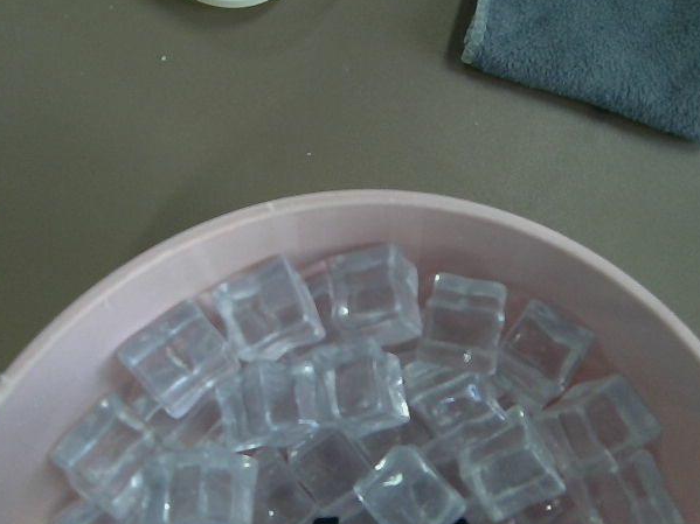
### Check whether the distance from the camera to point (132, 88) is below 20 in. (yes/no)
yes

### In terms of distance from the camera, by what margin does point (653, 47) exceed point (333, 448)?
3.1 in

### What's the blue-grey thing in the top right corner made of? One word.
fabric

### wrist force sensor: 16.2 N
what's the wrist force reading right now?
16.2 N

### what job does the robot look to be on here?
probably picking or scooping clear cubes

### Estimate the distance between the camera and the ice at (373, 293).
6.0 in

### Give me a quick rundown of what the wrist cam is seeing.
A round pale pink container full of clear cubes takes up the lower part of the view, sitting on a plain grey-brown surface. A folded-looking blue-grey cloth is at the top right, and the edge of a pale rounded object just shows at the top.

